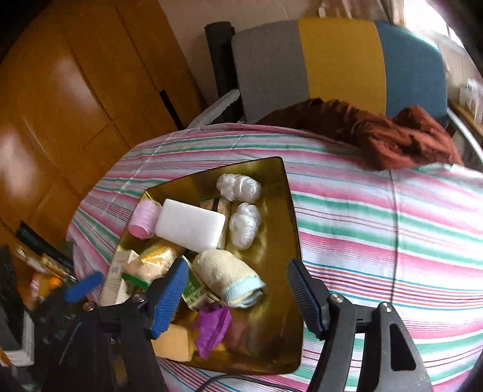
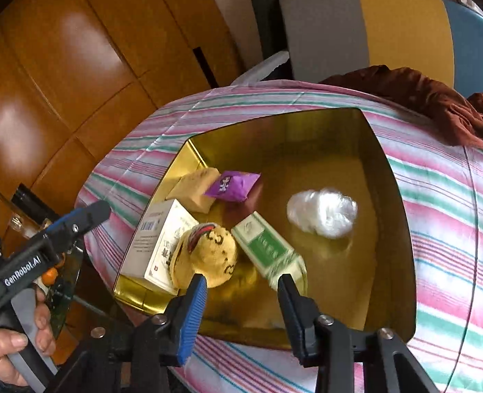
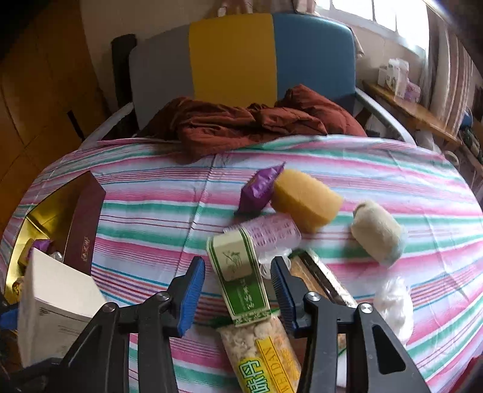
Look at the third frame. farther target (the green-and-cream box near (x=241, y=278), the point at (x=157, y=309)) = green-and-cream box near (x=241, y=278)
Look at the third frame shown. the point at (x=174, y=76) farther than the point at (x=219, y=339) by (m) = 0.536
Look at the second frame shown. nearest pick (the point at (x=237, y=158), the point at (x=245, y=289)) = point at (x=245, y=289)
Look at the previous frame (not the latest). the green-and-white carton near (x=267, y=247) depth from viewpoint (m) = 0.173
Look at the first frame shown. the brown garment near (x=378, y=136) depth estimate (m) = 0.242
